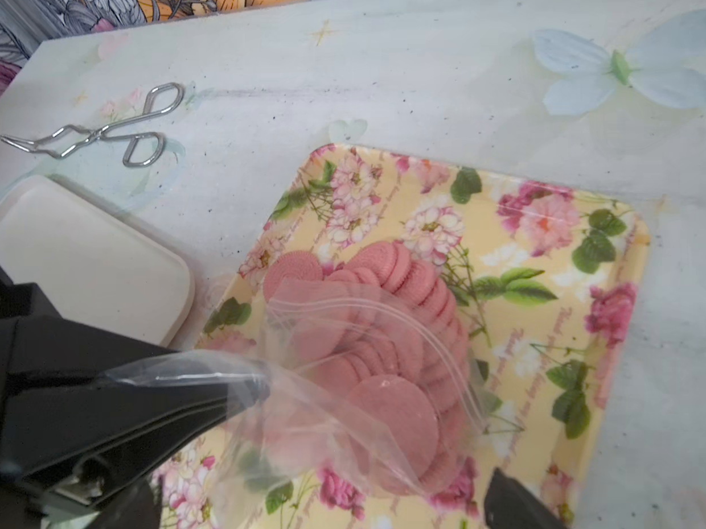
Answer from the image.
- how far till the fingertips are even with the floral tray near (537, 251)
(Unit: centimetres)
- 14.0 cm
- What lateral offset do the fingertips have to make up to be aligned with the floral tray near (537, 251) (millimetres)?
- 120 mm to the right
